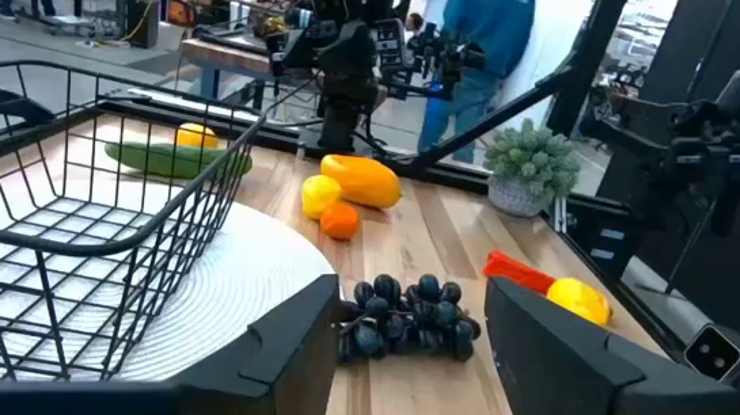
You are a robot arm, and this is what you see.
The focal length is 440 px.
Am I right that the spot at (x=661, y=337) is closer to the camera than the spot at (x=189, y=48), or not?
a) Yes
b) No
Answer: a
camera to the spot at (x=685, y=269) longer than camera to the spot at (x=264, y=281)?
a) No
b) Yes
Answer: b
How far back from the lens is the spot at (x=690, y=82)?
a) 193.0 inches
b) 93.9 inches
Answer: b
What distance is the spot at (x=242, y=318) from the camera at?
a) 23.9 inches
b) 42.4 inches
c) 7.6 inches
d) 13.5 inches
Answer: d
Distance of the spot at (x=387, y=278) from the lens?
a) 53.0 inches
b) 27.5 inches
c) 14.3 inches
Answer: c
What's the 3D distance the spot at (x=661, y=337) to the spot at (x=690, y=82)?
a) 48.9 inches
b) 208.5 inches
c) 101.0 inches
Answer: c
